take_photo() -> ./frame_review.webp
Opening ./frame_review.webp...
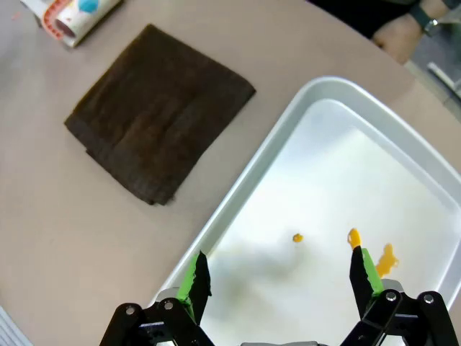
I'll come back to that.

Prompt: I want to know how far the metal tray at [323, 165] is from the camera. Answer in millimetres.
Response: 252 millimetres

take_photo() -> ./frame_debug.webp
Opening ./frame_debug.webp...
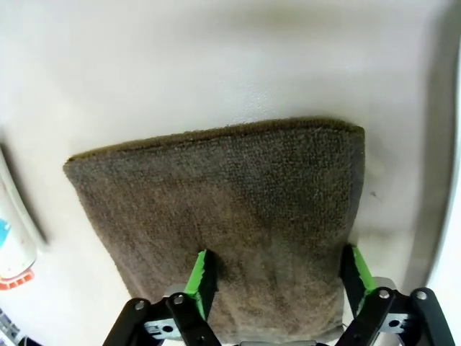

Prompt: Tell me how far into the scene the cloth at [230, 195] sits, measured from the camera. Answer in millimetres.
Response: 126 millimetres

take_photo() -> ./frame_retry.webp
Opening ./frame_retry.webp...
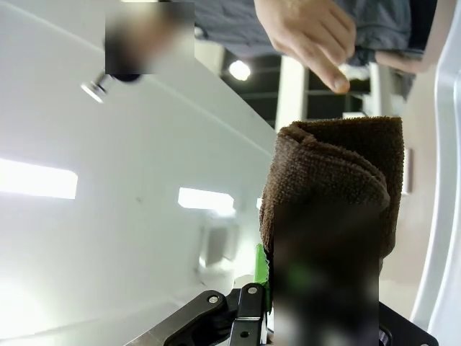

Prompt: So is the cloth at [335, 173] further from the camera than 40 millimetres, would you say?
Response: yes

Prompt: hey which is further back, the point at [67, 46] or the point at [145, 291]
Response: the point at [145, 291]

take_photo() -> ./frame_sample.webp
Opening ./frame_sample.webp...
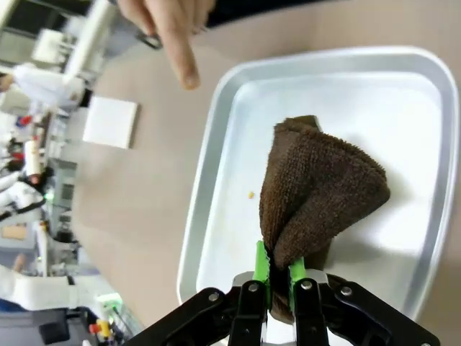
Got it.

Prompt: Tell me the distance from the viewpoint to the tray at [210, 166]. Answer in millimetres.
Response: 354 millimetres

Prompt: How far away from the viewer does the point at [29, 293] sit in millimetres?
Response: 581 millimetres

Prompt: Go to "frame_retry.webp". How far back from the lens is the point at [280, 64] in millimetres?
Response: 5803 millimetres

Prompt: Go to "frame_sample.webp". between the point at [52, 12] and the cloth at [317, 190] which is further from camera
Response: the point at [52, 12]

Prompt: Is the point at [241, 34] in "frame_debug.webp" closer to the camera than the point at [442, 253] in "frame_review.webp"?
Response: yes

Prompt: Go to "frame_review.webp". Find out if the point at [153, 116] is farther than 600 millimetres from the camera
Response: no

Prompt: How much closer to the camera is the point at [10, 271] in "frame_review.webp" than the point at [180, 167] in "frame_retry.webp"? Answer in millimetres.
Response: 2216 millimetres

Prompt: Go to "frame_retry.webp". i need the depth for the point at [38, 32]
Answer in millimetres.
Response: 1114 millimetres

